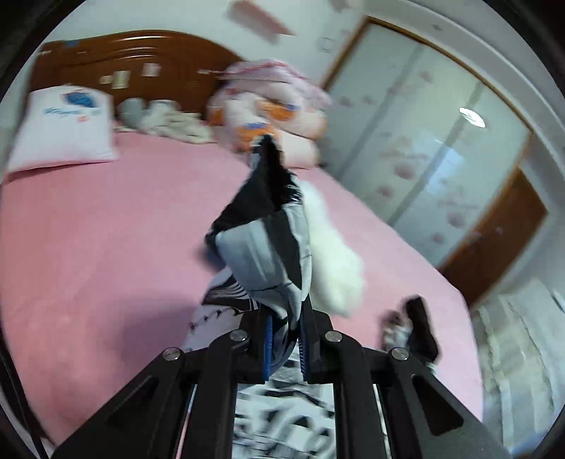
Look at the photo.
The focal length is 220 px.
Query: What is the depth value of the pink bed at (106,240)? Reply in plain English.
Result: That's 0.317 meters.
Query: I'd like the distance from the camera to the point at (356,62). Reply in plain English.
Result: The camera is 1.534 meters from the point at (356,62).
Query: Tell me which of the point at (356,96) and the point at (251,314) is more distant from the lens. Reply in plain English.
Result: The point at (356,96), it's more distant.
Query: Hey, which is nearer the camera, the point at (295,168) or the point at (249,81)? Reply in plain English.
Result: Looks like the point at (249,81).
Query: Distance of the point at (129,150) from camera < 0.28 meters?
Result: nope
Query: Need depth of the point at (404,160) from the camera. Reply in plain English.
Result: I'd estimate 1.656 meters.
